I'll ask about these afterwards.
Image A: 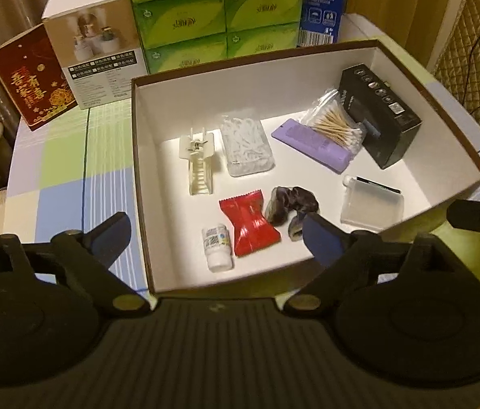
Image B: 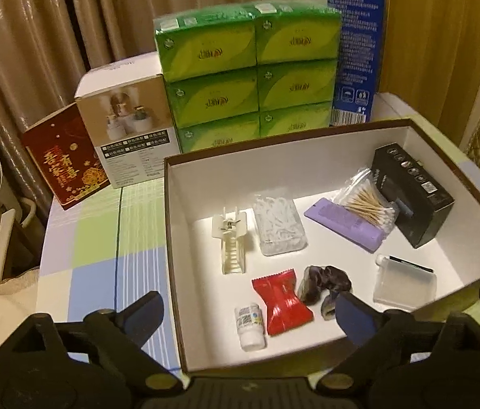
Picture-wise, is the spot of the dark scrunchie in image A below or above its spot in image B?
Above
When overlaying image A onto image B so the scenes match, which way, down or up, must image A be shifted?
Down
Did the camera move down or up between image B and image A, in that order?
Down
